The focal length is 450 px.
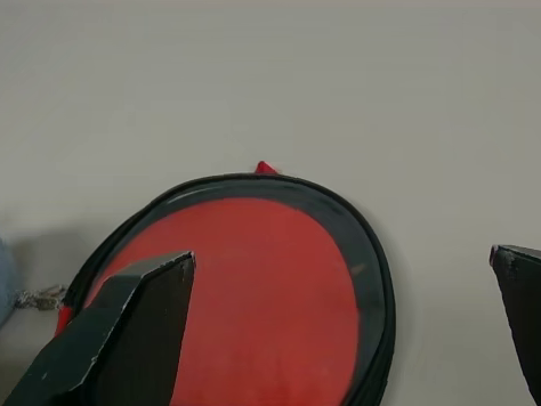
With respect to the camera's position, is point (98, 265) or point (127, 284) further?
point (98, 265)

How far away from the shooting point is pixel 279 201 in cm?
27.2

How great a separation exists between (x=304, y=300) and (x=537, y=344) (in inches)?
5.88

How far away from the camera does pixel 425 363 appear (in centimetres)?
19.4

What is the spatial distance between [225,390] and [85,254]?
0.13 meters

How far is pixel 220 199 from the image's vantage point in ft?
0.93

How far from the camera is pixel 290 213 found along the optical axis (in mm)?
264

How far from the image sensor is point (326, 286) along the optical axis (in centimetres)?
22.8

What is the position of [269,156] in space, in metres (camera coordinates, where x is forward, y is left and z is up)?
(0.304, 0.000, 0.031)

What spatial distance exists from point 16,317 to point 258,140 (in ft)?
0.60

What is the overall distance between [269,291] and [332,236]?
0.05 meters

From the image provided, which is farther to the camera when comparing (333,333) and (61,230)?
(61,230)

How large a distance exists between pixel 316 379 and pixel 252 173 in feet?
0.44

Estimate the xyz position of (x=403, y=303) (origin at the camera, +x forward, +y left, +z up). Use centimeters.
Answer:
(21.6, -6.5, -4.9)

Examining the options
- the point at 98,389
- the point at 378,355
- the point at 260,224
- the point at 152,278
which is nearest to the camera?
the point at 98,389

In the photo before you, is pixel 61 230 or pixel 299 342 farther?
pixel 61 230

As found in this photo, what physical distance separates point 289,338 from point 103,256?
0.12 m

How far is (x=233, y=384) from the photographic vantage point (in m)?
0.20

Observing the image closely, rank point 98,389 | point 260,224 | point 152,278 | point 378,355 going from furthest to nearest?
point 260,224
point 378,355
point 152,278
point 98,389

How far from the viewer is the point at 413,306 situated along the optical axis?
8.41 inches

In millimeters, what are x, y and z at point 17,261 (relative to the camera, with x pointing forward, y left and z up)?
(282, 156, -37)

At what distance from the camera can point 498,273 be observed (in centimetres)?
9.7

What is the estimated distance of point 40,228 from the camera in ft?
0.98
